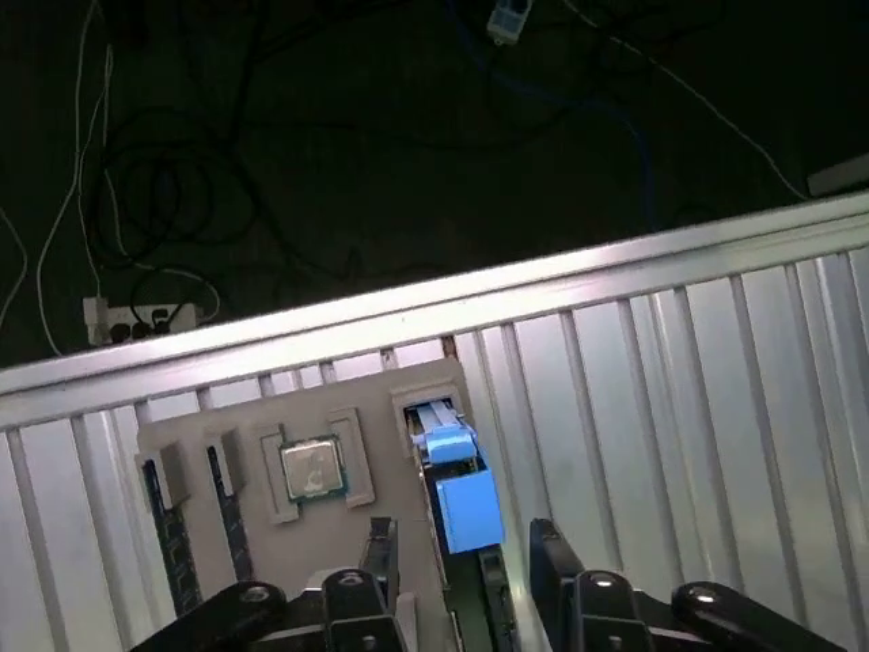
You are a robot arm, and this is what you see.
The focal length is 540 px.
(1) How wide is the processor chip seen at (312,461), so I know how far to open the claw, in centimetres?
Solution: 3.4 cm
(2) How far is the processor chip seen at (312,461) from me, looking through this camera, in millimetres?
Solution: 324 mm
